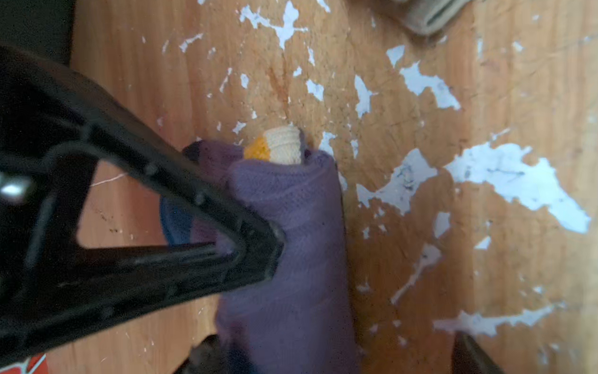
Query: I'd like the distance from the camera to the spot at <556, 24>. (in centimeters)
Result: Along the camera's viewing axis, the spot at <556, 24> is 7.4 cm out.
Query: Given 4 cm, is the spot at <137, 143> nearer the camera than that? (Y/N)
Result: N.
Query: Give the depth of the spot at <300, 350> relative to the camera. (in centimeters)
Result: The estimated depth of the spot at <300, 350> from the camera is 10.8 cm.
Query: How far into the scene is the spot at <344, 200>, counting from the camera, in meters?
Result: The spot at <344, 200> appears at a camera distance of 0.127 m.
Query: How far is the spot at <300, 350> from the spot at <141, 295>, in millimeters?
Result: The vector from the spot at <300, 350> to the spot at <141, 295> has a length of 52 mm.
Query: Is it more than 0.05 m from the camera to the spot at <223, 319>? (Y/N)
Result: Y.
